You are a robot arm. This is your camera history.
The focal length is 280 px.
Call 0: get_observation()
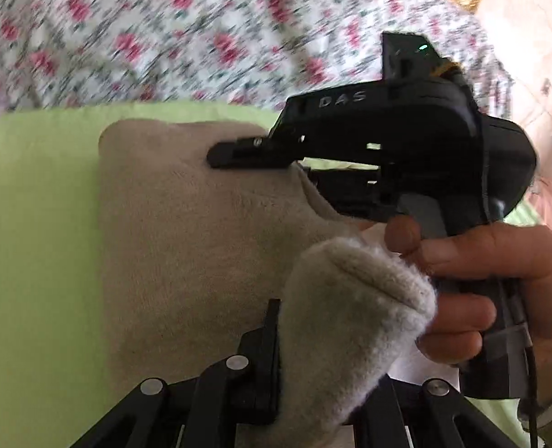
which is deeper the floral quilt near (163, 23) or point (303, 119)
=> The floral quilt near (163, 23) lies farther out.
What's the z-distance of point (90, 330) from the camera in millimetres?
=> Approximately 147 mm.
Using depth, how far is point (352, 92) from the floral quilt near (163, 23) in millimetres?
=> The distance is about 336 mm.
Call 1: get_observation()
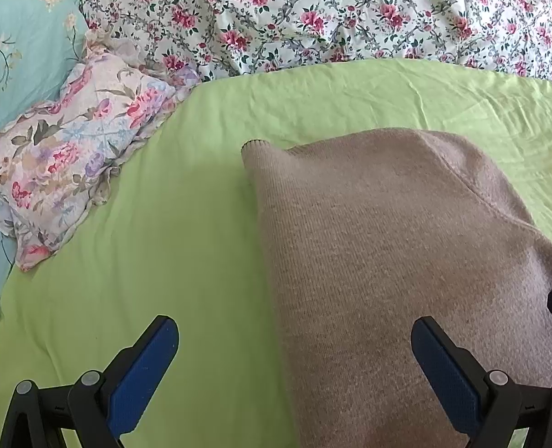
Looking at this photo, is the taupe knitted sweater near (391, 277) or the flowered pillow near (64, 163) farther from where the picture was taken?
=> Farther: the flowered pillow
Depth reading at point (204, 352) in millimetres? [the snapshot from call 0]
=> Looks like 124 mm.
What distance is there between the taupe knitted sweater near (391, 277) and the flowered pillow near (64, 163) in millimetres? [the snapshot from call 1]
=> Roughly 429 mm in a straight line.
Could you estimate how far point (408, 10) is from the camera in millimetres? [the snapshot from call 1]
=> It's about 348 mm away.
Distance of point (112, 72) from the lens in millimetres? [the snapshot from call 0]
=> It's roughly 312 mm from the lens.
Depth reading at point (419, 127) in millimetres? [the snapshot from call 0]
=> Depth: 94 mm.
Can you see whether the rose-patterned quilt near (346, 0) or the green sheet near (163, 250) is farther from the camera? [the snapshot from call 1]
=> The rose-patterned quilt is deeper.
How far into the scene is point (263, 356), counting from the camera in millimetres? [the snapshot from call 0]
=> Somewhere near 80 mm.
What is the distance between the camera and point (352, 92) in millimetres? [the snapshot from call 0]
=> 103 mm from the camera.
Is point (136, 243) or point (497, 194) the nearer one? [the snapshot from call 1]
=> Pretty sure it's point (497, 194).
